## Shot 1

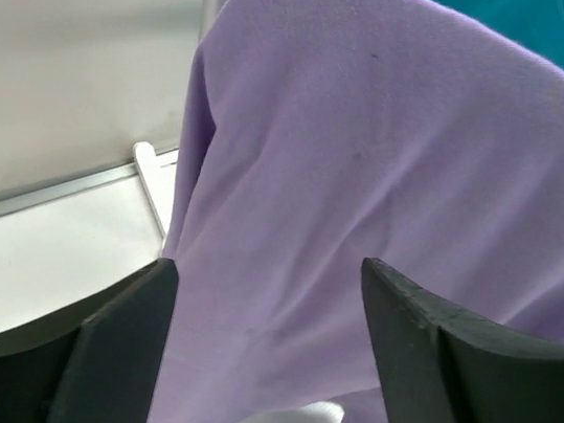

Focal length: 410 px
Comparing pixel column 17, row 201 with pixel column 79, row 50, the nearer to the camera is pixel column 79, row 50.
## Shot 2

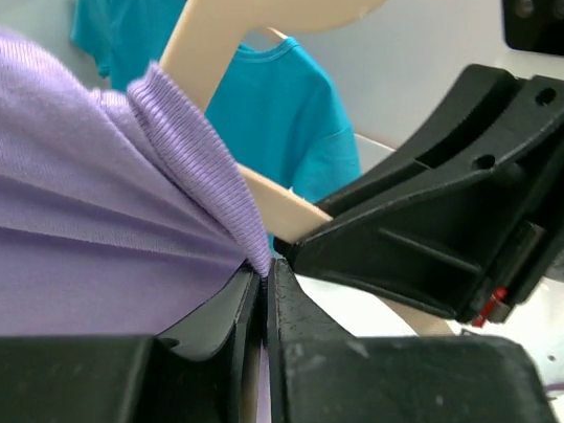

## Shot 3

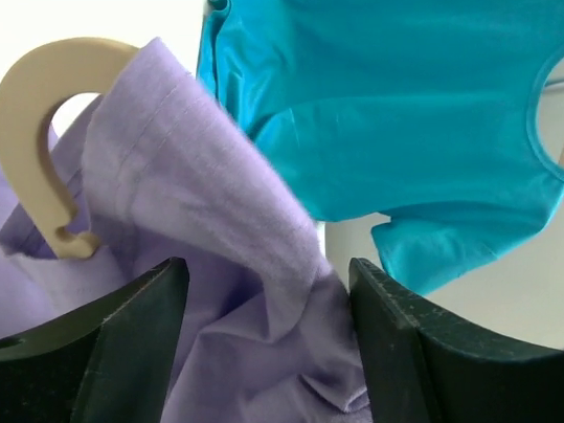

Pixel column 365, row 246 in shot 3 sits 0.801 metres from the camera.
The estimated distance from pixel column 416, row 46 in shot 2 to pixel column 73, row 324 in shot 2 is 0.608 metres.
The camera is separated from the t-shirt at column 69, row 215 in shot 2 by 0.127 metres.
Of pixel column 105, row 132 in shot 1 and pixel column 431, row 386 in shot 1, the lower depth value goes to pixel column 431, row 386 in shot 1.
